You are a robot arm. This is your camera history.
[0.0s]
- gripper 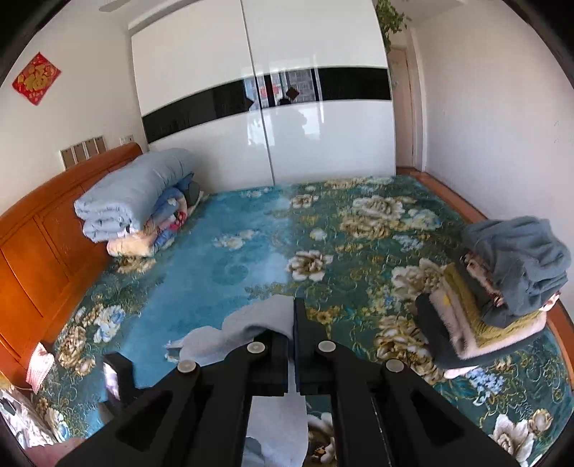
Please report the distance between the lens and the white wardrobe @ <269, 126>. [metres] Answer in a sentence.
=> In this image, the depth of the white wardrobe @ <269, 126> is roughly 1.44 meters.
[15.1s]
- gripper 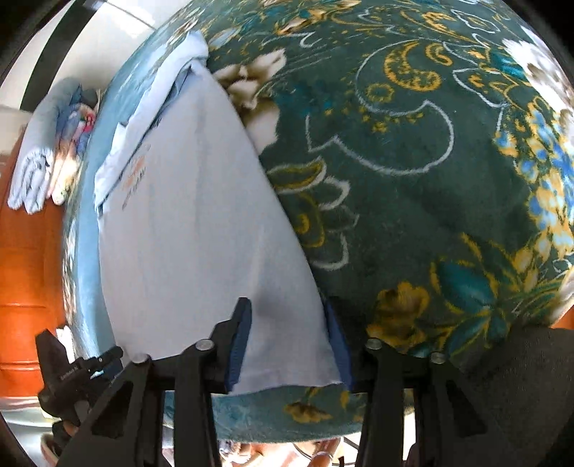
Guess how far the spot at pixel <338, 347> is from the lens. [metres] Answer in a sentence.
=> From where the picture was taken, the spot at pixel <338, 347> is about 0.09 meters away.
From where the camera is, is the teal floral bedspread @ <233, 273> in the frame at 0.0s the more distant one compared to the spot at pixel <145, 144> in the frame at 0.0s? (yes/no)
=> No
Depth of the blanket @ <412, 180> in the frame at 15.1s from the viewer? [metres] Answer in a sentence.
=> The camera sees the blanket @ <412, 180> in the frame at 15.1s at a depth of 0.10 meters.
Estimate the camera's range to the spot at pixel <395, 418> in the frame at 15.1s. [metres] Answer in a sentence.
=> The picture puts the spot at pixel <395, 418> in the frame at 15.1s at a depth of 0.04 meters.
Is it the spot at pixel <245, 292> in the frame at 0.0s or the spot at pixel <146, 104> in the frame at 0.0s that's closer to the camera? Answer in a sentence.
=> Between the spot at pixel <245, 292> in the frame at 0.0s and the spot at pixel <146, 104> in the frame at 0.0s, the one closer to the camera is the spot at pixel <245, 292> in the frame at 0.0s.
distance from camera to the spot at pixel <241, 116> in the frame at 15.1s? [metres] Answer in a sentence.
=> In camera coordinates, the spot at pixel <241, 116> in the frame at 15.1s has a depth of 0.15 meters.
